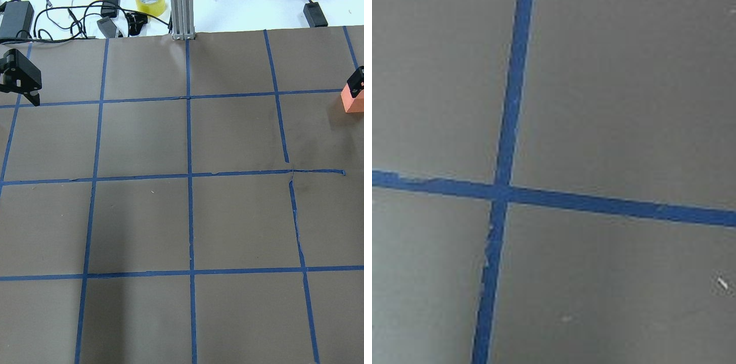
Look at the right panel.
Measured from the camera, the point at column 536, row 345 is 514 millimeters away.
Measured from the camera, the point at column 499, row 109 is 508 millimeters away.
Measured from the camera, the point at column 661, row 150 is 523 millimeters away.
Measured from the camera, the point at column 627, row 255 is 521 millimeters away.
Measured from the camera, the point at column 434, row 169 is 503 millimeters away.
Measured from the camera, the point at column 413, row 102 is 500 millimeters away.
